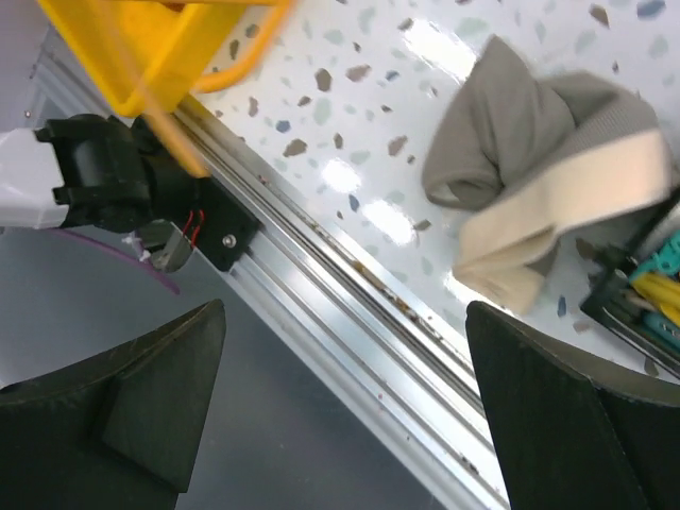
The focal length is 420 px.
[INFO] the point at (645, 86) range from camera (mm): 285
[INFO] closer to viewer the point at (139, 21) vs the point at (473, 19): point at (473, 19)
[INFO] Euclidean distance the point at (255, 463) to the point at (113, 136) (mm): 352
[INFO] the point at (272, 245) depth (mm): 419
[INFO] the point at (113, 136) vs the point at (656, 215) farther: point at (113, 136)
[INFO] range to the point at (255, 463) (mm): 451
